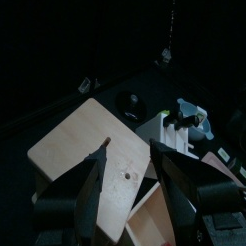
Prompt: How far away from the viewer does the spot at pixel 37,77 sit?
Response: 327 millimetres.

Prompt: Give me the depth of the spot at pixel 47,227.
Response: 70 millimetres.

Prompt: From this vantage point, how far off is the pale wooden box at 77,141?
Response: 234 millimetres.

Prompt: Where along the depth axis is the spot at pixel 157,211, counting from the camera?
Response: 290 millimetres.

